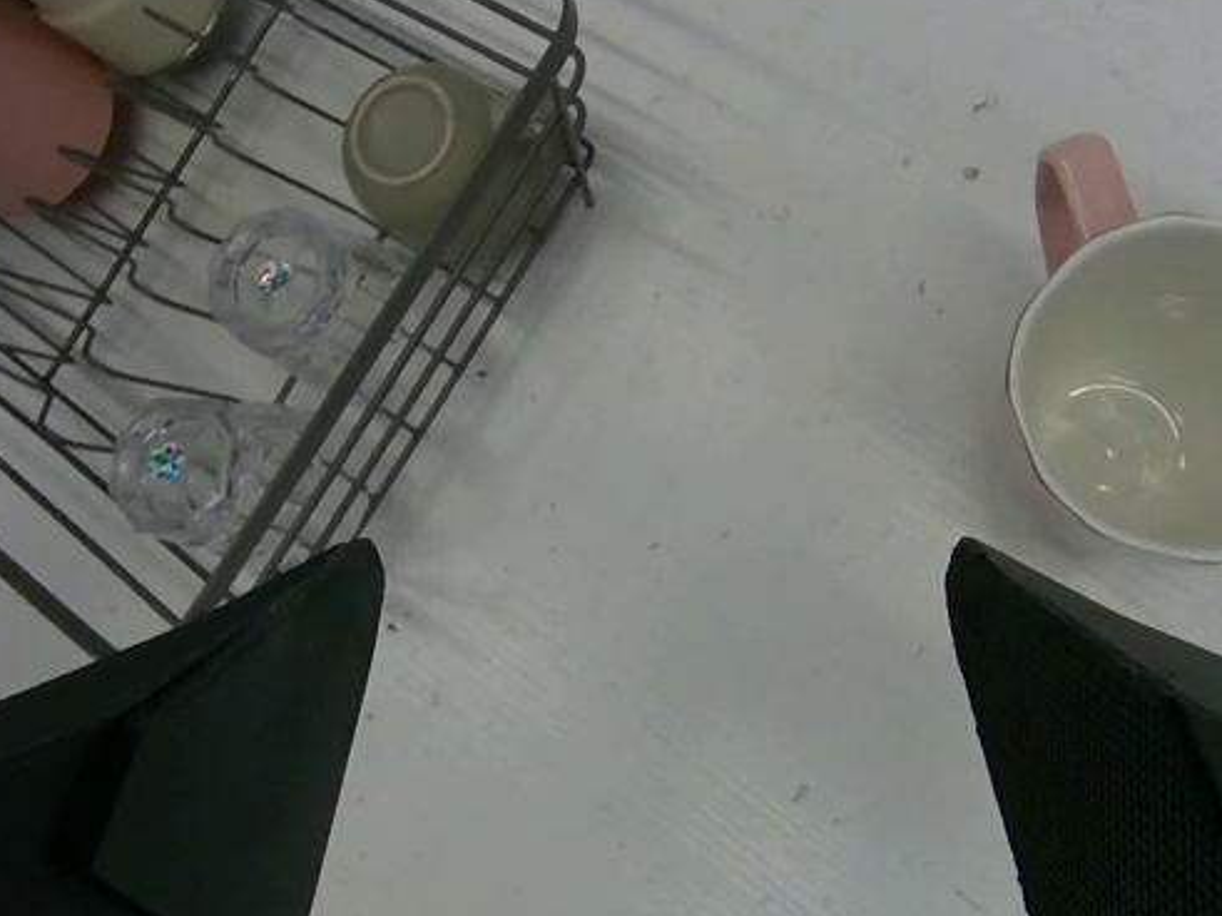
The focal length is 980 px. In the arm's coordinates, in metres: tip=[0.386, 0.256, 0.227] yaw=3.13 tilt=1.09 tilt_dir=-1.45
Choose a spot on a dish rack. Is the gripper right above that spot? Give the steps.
Dish rack: at (41, 322)
Where the gripper would land: (811, 580)
Error right in the image ≈ -0.358 m
Error up in the image ≈ 0.122 m
Image right, in the arm's axes = (cos(yaw), sin(yaw)) = (cos(3.13), sin(3.13)) = (-1.000, 0.012)
Image up, in the arm's axes = (-sin(yaw), cos(yaw)) = (-0.012, -1.000)
Move = error right * image right + error up * image up = -0.358 * (-1.000, 0.012) + 0.122 * (-0.012, -1.000) = (0.357, -0.126) m
New position = tip + move = (0.386, 0.256) + (0.357, -0.126) = (0.743, 0.130) m
Length of the move = sqrt(0.357^2 + (-0.126)^2) = 0.379 m
Lined up (within 0.02 m)? 0.379 >= 0.02, so no
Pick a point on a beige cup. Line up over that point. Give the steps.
Beige cup: at (1198, 372)
Where the gripper would land: (811, 580)
Error right in the image ≈ 0.116 m
Error up in the image ≈ 0.054 m
Image right, in the arm's axes = (cos(yaw), sin(yaw)) = (cos(3.13), sin(3.13)) = (-1.000, 0.012)
Image up, in the arm's axes = (-sin(yaw), cos(yaw)) = (-0.012, -1.000)
Move = error right * image right + error up * image up = 0.116 * (-1.000, 0.012) + 0.054 * (-0.012, -1.000) = (-0.117, -0.053) m
New position = tip + move = (0.386, 0.256) + (-0.117, -0.053) = (0.269, 0.203) m
Length of the move = sqrt((-0.117)^2 + (-0.053)^2) = 0.128 m
Lined up before moving (within 0.02 m)? 0.128 >= 0.02, so no
